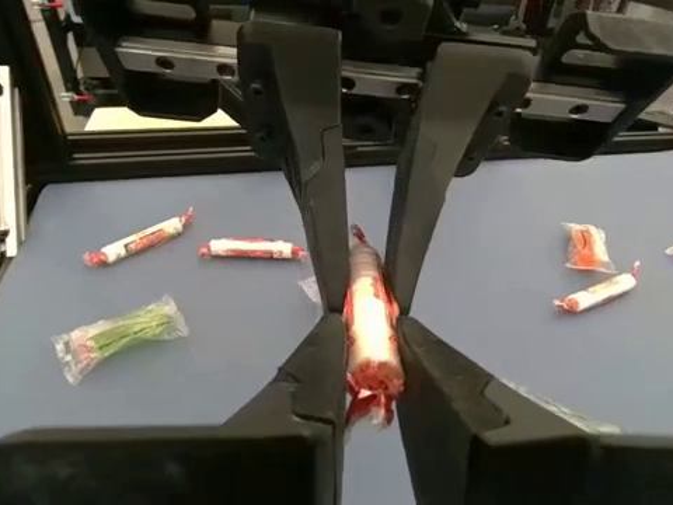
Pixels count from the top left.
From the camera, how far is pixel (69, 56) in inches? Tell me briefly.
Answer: Seen from the camera, pixel (69, 56) lies at a depth of 90.2 inches.
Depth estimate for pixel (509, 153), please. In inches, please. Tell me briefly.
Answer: Along the camera's viewing axis, pixel (509, 153) is 19.6 inches out.
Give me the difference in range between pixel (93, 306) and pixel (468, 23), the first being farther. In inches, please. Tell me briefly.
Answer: Compared with pixel (468, 23), pixel (93, 306) is farther from the lens by 6.4 inches.
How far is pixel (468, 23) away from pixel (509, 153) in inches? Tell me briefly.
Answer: The estimated distance from pixel (509, 153) to pixel (468, 23) is 15.3 inches.
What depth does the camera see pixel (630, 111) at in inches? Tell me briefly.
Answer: Relative to the camera, pixel (630, 111) sits at a depth of 6.1 inches.
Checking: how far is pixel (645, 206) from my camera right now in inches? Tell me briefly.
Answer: Pixel (645, 206) sits 17.2 inches from the camera.
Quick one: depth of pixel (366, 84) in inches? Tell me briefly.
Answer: Seen from the camera, pixel (366, 84) lies at a depth of 5.9 inches.
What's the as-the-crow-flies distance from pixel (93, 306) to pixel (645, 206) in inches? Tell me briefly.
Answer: Measured in 3D, the distance from pixel (93, 306) to pixel (645, 206) is 19.2 inches.
